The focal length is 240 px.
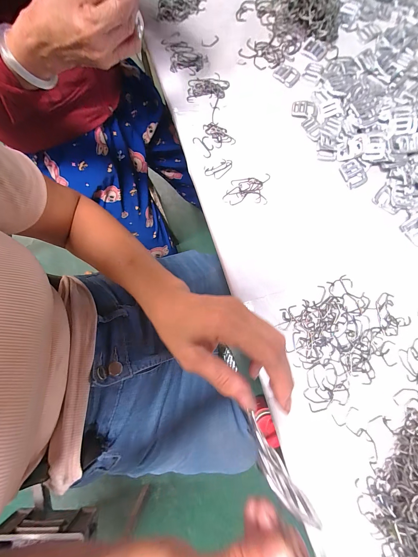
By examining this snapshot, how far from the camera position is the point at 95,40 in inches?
9.59

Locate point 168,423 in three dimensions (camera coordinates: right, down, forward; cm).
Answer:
(-6.8, 24.2, 39.3)

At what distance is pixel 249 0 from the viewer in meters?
0.491

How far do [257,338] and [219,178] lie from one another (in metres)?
0.312

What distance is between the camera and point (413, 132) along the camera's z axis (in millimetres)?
386

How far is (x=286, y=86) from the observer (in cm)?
43.8

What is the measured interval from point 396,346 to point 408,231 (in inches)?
7.01

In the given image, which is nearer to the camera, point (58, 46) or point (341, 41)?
point (58, 46)

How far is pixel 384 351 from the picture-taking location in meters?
0.334

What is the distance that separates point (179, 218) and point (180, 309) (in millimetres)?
1214

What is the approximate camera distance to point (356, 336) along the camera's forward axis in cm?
33.7

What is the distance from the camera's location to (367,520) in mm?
296

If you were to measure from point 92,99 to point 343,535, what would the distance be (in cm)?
79.0

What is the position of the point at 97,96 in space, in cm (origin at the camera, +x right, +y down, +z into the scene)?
(-21.8, -35.6, 45.9)

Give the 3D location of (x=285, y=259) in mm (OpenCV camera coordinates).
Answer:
(118, -30, 363)

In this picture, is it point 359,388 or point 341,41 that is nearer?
point 359,388

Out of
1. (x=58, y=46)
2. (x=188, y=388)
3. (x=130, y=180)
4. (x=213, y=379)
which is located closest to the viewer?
(x=213, y=379)

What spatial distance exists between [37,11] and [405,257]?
54.5 cm

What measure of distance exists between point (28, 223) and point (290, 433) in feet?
1.310

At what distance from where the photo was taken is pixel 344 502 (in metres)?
0.301

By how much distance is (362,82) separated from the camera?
0.424 m

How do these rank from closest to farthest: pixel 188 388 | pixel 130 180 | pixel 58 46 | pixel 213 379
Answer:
pixel 213 379
pixel 58 46
pixel 188 388
pixel 130 180

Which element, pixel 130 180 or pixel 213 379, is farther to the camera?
pixel 130 180
